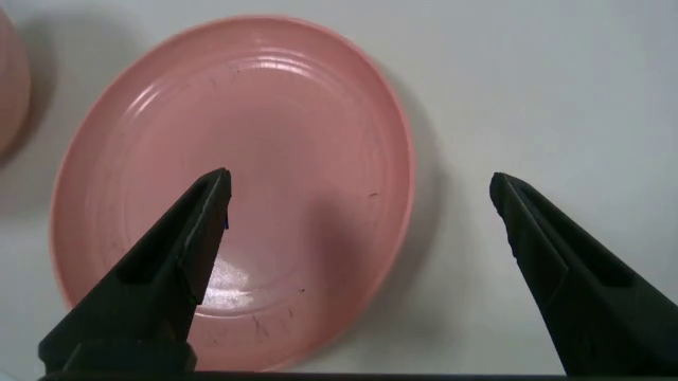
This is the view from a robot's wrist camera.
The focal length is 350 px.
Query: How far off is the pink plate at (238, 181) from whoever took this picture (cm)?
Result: 19.7
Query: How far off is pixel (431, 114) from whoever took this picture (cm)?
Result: 19.2
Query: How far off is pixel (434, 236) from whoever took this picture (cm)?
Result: 17.1
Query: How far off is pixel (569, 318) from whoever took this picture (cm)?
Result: 8.1
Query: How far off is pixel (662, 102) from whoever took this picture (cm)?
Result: 17.5
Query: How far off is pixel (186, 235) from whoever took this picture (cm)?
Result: 8.8
